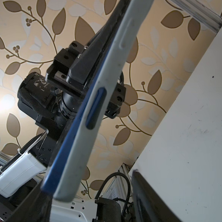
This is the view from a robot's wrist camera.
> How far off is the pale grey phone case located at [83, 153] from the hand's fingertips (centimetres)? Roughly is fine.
roughly 4 cm
